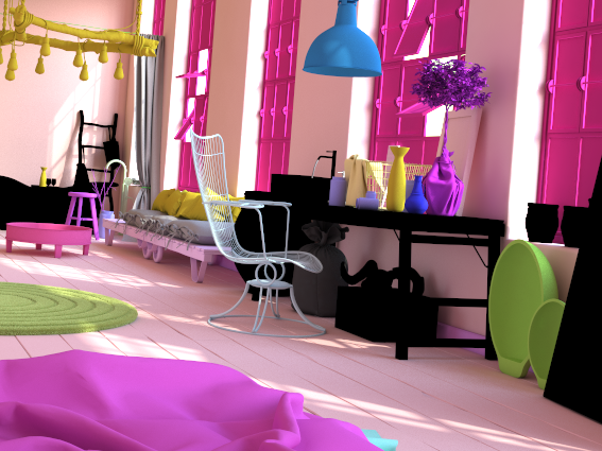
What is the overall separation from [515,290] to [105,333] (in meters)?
2.31

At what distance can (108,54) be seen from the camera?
13757 mm

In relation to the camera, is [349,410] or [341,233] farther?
[341,233]

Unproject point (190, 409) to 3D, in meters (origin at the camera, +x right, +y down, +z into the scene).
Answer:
(-0.28, 0.46, 2.35)

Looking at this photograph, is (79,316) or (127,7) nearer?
(79,316)

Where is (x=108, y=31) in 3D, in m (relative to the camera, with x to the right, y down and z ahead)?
(-1.90, -1.93, 9.13)

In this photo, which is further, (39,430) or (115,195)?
(115,195)

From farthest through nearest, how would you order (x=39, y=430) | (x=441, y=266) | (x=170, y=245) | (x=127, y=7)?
1. (x=127, y=7)
2. (x=170, y=245)
3. (x=441, y=266)
4. (x=39, y=430)

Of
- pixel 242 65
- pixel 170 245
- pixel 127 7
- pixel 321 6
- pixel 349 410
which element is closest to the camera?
pixel 349 410

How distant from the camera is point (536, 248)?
202 inches

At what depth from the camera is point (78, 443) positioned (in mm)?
1846

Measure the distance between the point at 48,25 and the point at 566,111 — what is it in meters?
5.10

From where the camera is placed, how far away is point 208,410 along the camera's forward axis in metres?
2.35

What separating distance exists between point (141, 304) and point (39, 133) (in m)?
7.56

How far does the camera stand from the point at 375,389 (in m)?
4.52

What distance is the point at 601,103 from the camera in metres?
5.32

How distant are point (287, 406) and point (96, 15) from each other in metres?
12.4

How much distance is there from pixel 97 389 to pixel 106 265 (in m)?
6.84

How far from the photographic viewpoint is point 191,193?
31.6ft

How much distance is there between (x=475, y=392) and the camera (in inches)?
185

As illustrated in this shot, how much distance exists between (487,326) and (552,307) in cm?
75

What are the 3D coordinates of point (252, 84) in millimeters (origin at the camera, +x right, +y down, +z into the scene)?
(-500, -1448, 9598)

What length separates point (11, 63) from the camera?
8.67 metres
